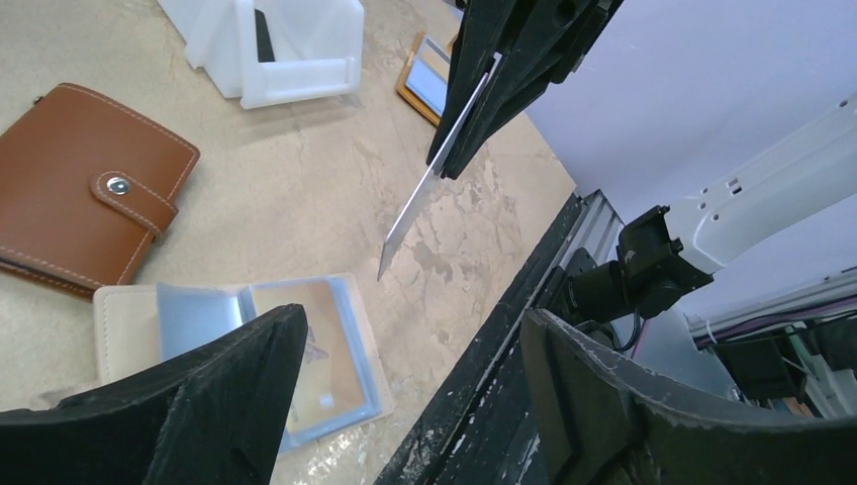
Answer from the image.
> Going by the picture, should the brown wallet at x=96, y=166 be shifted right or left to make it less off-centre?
right
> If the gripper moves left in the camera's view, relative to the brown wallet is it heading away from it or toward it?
toward it
